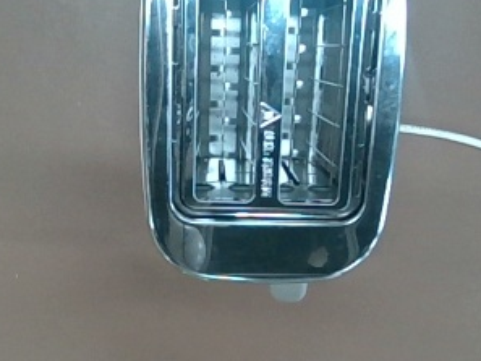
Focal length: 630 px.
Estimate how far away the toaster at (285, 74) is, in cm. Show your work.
Physical size ≈ 15.2 cm
Edges: (141, 71), (401, 77)
Apparent size = √((401 - 141)² + (77 - 71)²) = 260 px
Distance from the camera = focal length · physical size / apparent size = 630 · 15.2 / 260 = 36.8 cm
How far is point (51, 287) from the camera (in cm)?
59.6
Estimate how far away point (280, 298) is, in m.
0.578
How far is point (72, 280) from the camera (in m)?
0.594
